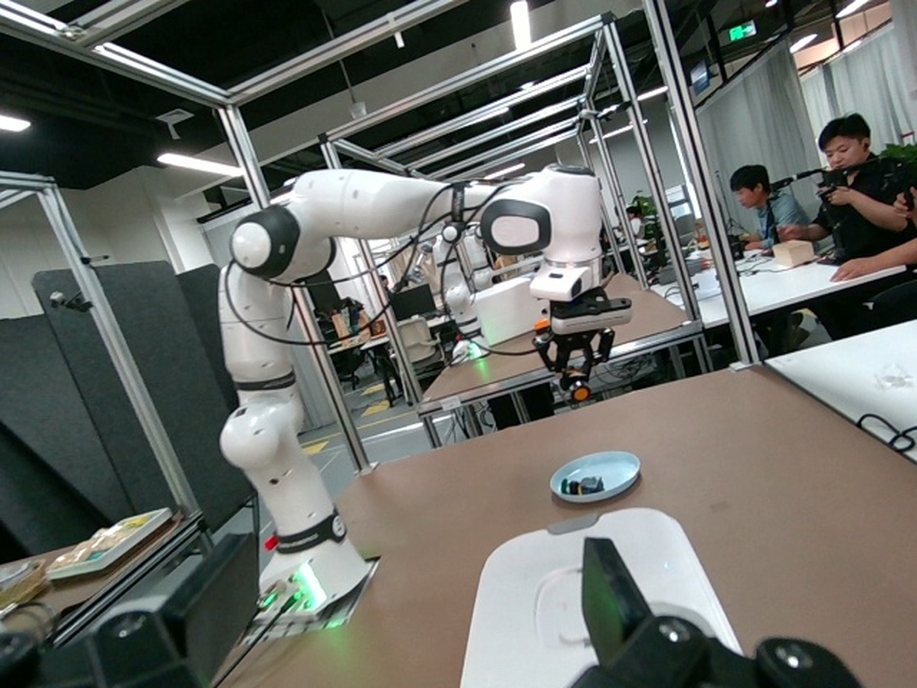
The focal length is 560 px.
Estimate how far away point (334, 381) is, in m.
1.666
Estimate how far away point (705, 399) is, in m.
1.370
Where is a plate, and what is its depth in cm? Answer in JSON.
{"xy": [616, 466], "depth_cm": 114.1}
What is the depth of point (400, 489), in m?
1.482
